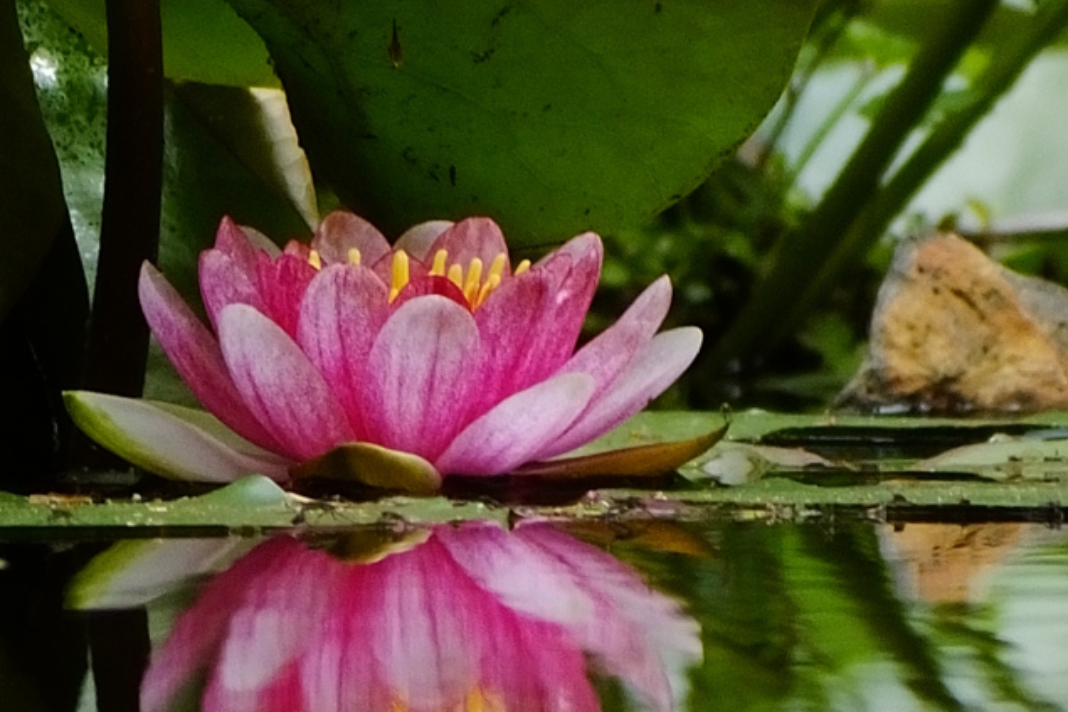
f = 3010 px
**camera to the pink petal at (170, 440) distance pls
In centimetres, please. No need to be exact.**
54

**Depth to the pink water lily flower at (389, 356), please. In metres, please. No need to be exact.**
0.52

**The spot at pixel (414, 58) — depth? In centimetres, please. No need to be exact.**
58

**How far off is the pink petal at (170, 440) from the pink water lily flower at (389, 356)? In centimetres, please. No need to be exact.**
5

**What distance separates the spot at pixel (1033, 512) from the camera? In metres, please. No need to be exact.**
0.53

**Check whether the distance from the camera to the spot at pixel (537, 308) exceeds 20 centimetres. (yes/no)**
yes

